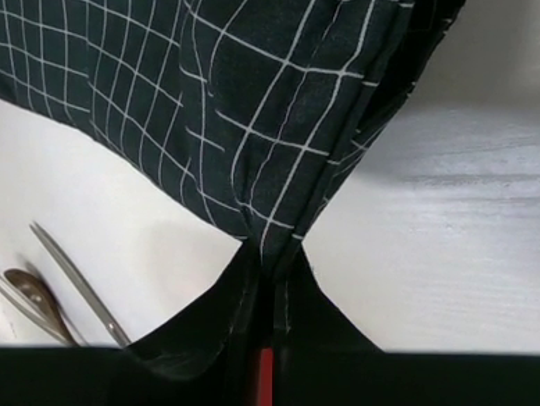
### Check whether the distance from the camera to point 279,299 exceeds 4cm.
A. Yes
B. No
A. Yes

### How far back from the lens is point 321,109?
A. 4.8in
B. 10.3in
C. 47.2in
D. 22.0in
A. 4.8in

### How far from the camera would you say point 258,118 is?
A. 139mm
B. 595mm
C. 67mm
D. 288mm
A. 139mm

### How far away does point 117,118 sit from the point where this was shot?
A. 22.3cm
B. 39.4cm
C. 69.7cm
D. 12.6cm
A. 22.3cm

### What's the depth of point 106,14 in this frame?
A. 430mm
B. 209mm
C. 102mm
B. 209mm

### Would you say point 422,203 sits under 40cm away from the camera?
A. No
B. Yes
B. Yes

